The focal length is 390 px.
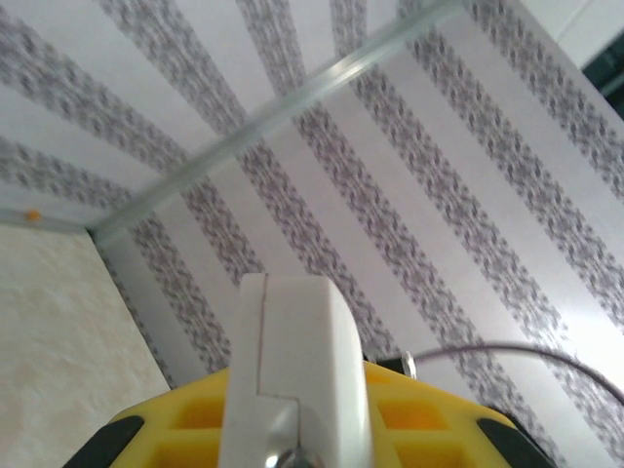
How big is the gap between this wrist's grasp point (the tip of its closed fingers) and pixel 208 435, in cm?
3.8

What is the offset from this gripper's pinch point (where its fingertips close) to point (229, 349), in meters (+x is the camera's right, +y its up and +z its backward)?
(-0.146, -0.180, -0.639)

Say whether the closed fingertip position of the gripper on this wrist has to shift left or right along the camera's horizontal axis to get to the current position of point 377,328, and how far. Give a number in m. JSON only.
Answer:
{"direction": "right", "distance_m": 0.132}

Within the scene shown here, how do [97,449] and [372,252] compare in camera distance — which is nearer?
[97,449]

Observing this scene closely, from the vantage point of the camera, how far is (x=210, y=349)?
0.736 metres

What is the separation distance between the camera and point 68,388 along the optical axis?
1.541ft

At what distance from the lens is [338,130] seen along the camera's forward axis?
75.2 centimetres

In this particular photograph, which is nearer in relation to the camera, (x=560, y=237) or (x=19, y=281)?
(x=19, y=281)

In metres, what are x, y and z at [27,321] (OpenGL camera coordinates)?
(-0.347, -0.105, -0.474)

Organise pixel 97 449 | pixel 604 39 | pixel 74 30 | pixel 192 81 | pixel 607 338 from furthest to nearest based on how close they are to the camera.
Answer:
pixel 604 39, pixel 607 338, pixel 192 81, pixel 74 30, pixel 97 449

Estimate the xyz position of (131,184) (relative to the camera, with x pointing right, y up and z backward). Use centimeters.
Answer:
(-33.0, 9.9, -72.4)

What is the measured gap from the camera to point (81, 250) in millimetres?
663

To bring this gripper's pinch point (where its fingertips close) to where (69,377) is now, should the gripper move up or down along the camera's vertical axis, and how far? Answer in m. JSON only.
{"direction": "down", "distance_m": 0.144}

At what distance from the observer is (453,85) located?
0.732m

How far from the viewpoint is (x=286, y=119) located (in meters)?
0.766

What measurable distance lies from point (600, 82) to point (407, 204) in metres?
2.352

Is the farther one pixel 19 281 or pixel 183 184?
pixel 183 184

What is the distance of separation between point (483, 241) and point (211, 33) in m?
0.562

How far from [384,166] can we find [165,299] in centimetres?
50.2

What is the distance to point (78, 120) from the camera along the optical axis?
1.679 feet

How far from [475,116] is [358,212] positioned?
28.5 centimetres

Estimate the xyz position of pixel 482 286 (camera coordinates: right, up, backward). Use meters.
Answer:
(0.318, -0.088, -0.688)

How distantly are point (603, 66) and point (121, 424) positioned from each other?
118.86 inches

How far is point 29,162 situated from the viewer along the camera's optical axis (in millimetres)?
527

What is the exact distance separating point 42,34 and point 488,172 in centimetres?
69.3

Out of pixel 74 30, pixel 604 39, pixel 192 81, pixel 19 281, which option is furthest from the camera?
pixel 604 39

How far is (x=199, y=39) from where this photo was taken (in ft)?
1.664
